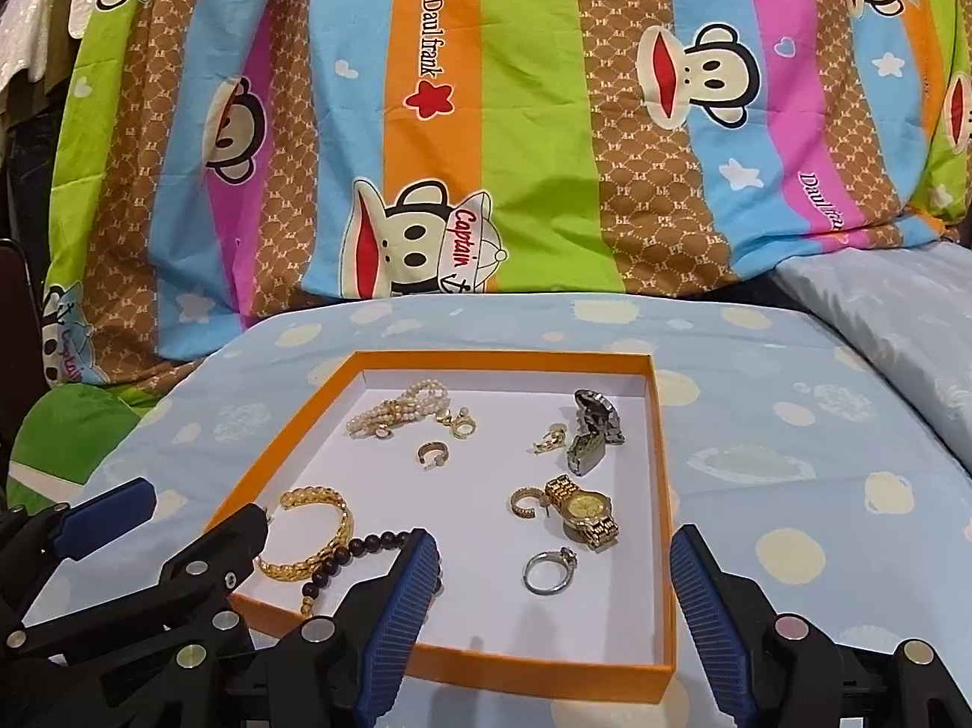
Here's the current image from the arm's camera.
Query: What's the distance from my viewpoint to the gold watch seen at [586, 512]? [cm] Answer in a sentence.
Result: From the lens, the gold watch seen at [586, 512] is about 20.4 centimeters away.
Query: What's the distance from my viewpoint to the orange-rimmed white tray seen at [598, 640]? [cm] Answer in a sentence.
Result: From the lens, the orange-rimmed white tray seen at [598, 640] is about 16.6 centimeters away.
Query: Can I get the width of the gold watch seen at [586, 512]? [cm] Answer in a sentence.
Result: The real width of the gold watch seen at [586, 512] is roughly 2.3 centimeters.
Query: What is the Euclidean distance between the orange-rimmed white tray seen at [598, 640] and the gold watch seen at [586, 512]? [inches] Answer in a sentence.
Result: From the orange-rimmed white tray seen at [598, 640] to the gold watch seen at [586, 512] it is 2.3 inches.
